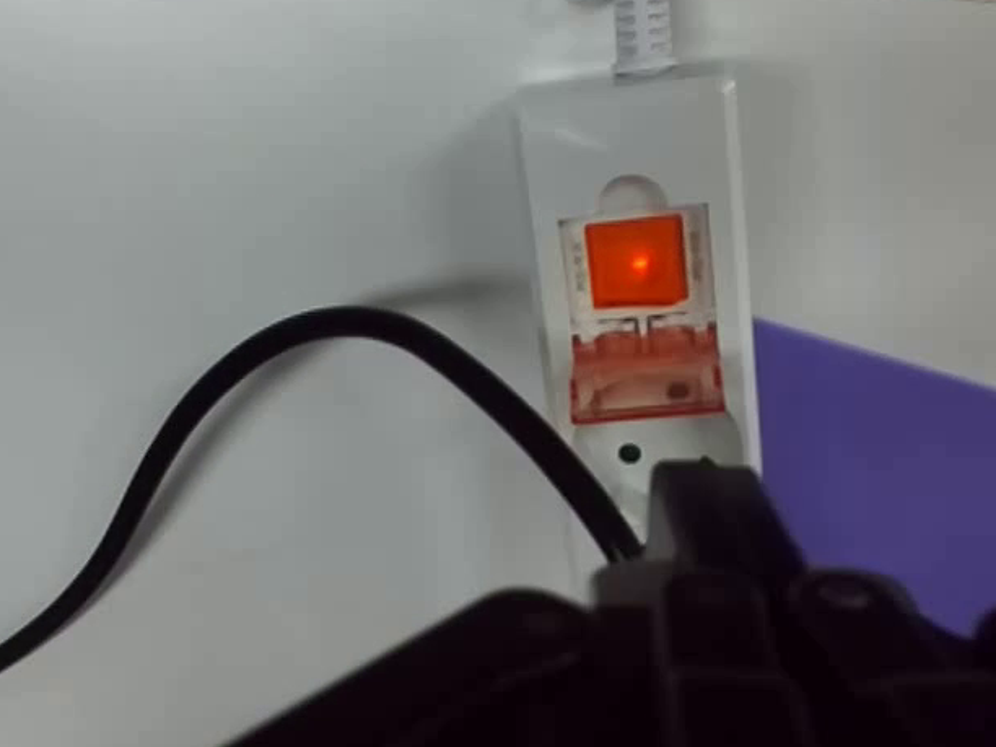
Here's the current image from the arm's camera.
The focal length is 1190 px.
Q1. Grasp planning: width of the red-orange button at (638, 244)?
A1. 21 millimeters

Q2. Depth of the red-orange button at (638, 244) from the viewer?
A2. 261 millimeters

